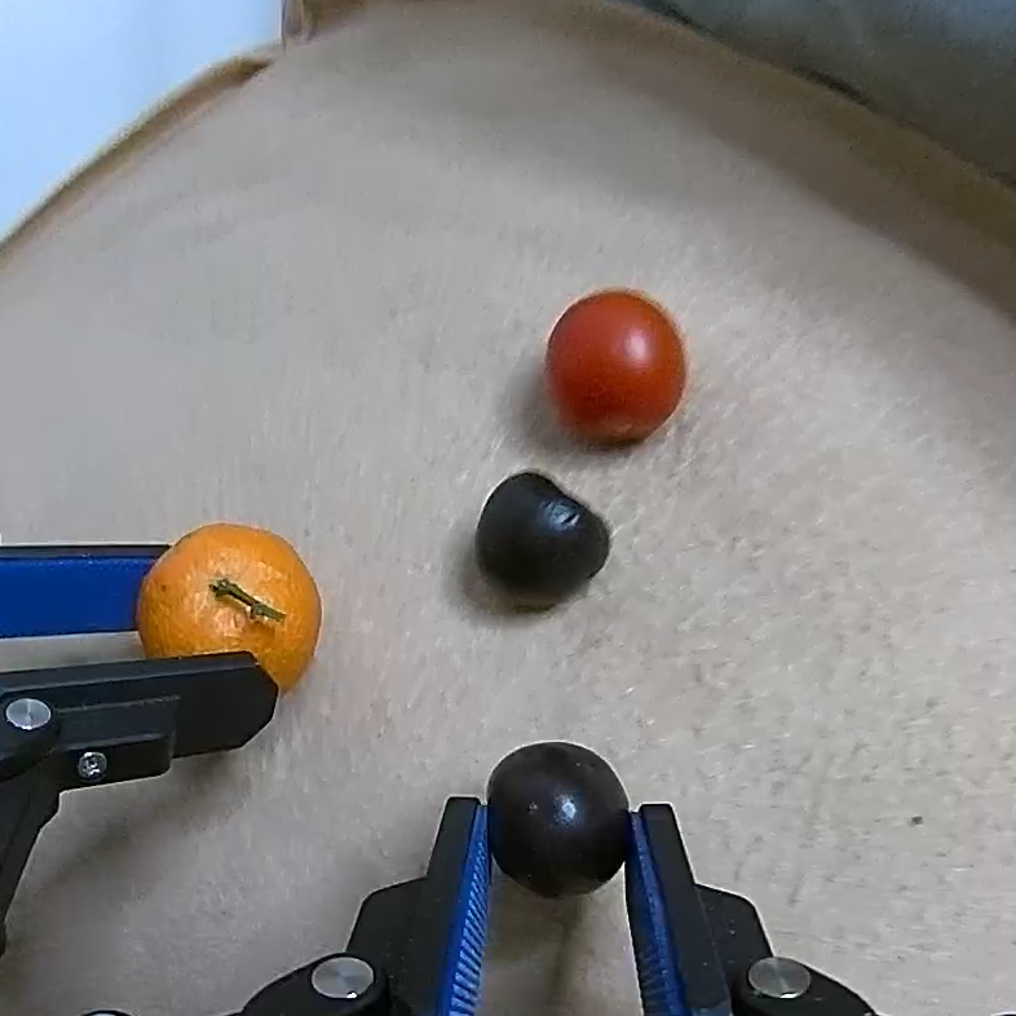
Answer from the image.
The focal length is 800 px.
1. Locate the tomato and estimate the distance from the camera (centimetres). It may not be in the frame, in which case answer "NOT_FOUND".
x=615, y=366, 16.3 cm
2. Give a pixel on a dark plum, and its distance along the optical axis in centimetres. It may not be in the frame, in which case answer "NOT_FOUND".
x=557, y=818, 11.7 cm
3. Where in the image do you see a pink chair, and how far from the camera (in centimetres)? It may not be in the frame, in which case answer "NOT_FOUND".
NOT_FOUND
